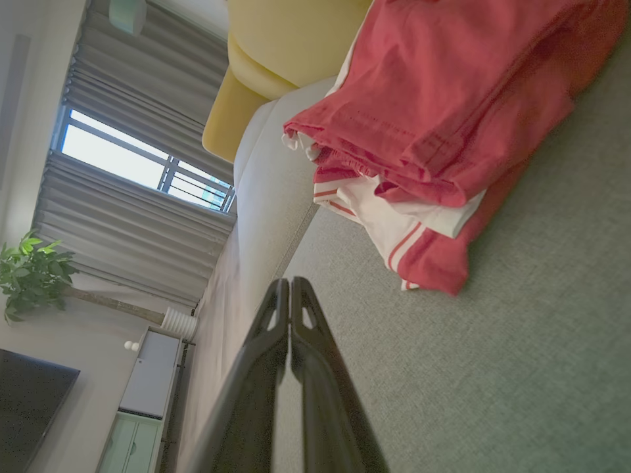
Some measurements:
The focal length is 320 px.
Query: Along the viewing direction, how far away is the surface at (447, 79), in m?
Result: Approx. 0.17 m.
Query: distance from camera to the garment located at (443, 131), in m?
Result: Approx. 0.16 m.
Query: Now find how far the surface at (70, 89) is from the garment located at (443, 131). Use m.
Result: Approx. 4.01 m.
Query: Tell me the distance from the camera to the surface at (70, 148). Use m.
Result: Approx. 3.30 m.
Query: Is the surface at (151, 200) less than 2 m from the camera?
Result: Nope.
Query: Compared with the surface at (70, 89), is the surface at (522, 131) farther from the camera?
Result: Nope.
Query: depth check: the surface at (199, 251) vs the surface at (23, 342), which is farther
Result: The surface at (199, 251).
